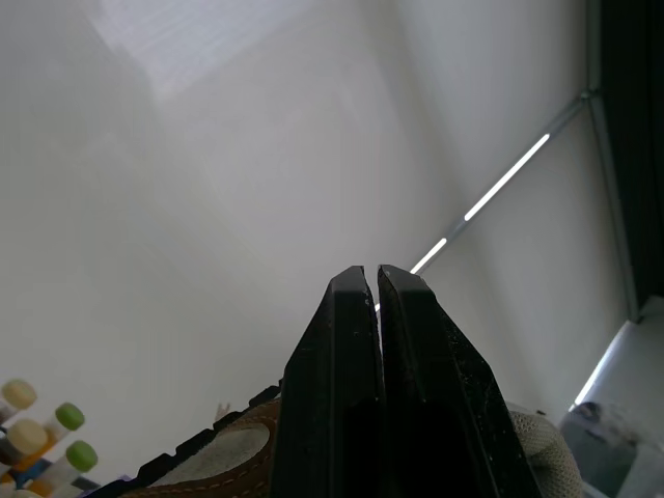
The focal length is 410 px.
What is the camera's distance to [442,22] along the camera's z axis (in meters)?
0.788

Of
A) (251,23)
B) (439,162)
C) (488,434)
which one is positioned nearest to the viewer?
(488,434)

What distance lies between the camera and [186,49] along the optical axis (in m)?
0.573

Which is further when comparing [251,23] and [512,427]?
[251,23]

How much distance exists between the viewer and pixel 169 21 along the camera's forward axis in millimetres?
549

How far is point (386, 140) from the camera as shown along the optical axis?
0.811 meters

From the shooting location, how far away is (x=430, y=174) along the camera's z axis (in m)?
0.884

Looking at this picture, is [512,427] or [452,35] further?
[452,35]

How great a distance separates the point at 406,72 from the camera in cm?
78.7

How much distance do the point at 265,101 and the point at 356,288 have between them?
0.646m

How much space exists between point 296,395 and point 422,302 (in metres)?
0.029

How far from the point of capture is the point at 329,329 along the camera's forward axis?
0.073 m

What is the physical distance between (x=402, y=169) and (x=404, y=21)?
276 millimetres

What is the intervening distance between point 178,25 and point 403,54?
0.412 meters

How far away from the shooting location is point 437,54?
0.804 meters

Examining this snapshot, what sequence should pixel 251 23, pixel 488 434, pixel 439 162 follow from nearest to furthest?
pixel 488 434 < pixel 251 23 < pixel 439 162

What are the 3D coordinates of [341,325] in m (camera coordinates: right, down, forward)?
(0.001, 0.013, 0.071)

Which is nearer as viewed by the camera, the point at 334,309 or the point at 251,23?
the point at 334,309

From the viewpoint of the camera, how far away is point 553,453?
8.5 centimetres

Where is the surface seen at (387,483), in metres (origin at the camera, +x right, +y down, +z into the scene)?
(0.008, 0.035, 0.061)

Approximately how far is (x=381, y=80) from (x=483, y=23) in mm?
265

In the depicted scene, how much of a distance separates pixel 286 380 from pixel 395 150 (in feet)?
2.638

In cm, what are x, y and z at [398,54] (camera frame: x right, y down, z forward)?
(12.2, -36.8, 77.1)
